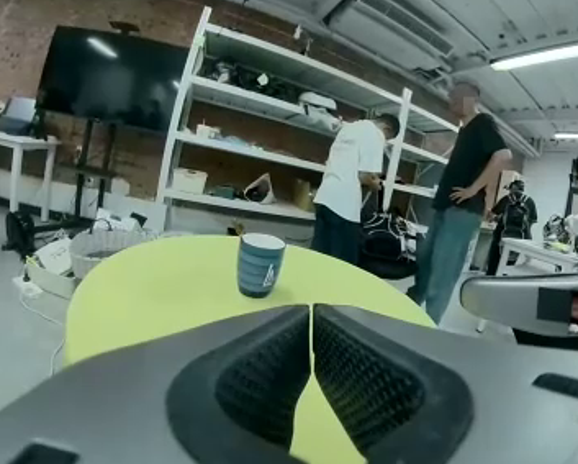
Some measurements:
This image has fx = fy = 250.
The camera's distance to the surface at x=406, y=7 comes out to 1.87 metres.
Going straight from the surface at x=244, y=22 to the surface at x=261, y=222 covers 2.30 metres.
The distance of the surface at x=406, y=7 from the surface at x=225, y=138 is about 2.49 metres.
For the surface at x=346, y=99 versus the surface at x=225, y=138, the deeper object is the surface at x=346, y=99.
